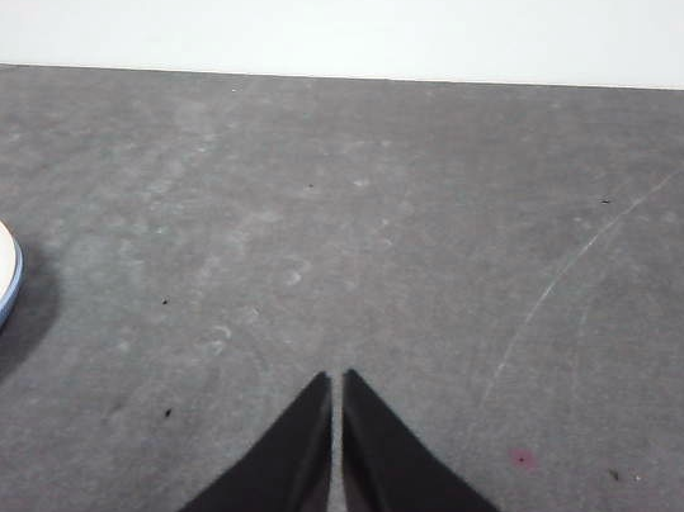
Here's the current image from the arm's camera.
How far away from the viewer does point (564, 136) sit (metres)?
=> 0.546 metres
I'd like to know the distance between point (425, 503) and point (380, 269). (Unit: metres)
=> 0.289 metres
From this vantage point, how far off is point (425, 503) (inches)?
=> 2.9 inches
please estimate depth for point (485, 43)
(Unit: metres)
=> 0.651 metres
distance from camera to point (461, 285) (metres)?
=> 0.349 metres
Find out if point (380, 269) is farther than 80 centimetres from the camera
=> no
